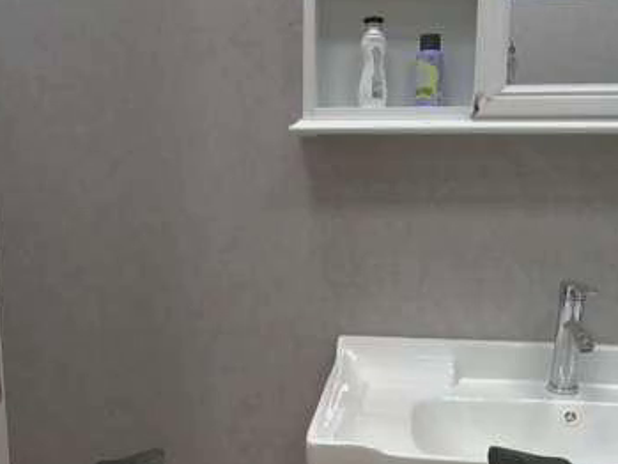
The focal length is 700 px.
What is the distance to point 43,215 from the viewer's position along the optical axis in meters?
1.360

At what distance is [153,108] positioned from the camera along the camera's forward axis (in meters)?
1.316

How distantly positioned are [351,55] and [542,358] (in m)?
0.629

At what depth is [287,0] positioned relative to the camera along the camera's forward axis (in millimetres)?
1270

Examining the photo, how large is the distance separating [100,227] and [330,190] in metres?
0.451

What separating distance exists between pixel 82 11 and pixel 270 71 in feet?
1.224

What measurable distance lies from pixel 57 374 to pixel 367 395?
0.651 metres

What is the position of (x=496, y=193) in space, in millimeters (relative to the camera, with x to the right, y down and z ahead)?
(328, -64, 1243)

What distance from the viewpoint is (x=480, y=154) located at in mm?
1242

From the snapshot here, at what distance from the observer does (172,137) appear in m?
1.315

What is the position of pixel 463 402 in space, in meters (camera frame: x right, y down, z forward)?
(0.255, 0.284, 1.140)

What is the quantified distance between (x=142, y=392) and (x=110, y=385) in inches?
2.66

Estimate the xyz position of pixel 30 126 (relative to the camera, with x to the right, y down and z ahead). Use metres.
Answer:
(-0.535, -0.201, 1.351)

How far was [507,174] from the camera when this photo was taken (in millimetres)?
1239

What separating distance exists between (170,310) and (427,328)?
49.0 centimetres

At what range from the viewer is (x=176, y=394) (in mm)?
1351

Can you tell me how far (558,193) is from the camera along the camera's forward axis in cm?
123.0

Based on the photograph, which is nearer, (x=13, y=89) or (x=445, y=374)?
(x=445, y=374)

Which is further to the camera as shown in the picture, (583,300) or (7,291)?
(7,291)

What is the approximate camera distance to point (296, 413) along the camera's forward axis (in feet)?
4.332
